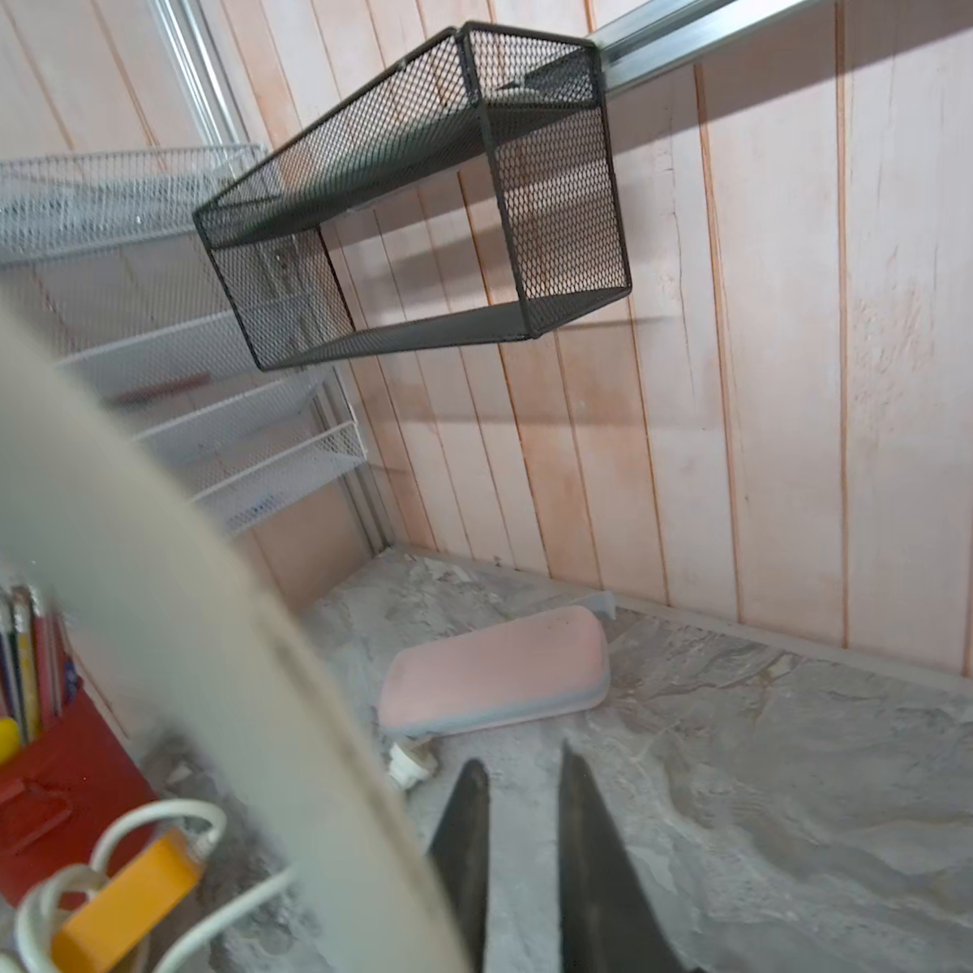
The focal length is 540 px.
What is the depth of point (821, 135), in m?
0.304
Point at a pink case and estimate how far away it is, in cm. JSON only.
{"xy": [496, 683], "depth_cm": 39.0}
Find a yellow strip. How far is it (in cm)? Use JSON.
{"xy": [127, 902], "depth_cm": 28.4}
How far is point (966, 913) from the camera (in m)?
0.239
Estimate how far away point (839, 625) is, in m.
0.404
